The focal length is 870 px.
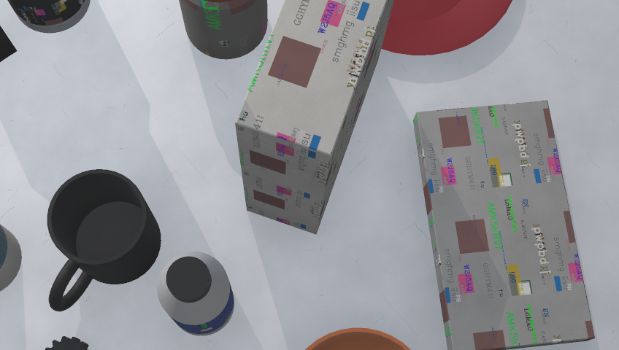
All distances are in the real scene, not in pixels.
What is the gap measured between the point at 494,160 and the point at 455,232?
0.07 metres

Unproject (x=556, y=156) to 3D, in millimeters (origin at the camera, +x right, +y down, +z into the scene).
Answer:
(207, -16, 733)

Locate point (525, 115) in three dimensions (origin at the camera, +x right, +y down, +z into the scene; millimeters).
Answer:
(184, -51, 743)

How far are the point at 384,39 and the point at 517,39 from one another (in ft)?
0.41

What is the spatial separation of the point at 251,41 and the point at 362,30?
0.22 m

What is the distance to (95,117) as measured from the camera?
29.63 inches

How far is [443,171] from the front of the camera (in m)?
0.73

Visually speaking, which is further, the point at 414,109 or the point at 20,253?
the point at 414,109

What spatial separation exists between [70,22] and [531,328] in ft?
1.54

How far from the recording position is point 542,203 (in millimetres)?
721

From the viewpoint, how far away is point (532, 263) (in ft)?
2.32

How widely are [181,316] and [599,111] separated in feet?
1.34

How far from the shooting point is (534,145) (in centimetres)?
73.6

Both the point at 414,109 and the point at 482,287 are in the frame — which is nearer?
the point at 482,287

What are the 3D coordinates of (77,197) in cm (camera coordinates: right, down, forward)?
(-18.0, 1.7, 67.8)

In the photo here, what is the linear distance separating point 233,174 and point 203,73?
0.319 feet

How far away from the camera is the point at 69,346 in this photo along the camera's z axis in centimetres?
67.8

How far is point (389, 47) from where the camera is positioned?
0.76 m

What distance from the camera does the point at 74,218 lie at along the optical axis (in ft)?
2.29

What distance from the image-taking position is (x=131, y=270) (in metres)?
0.68
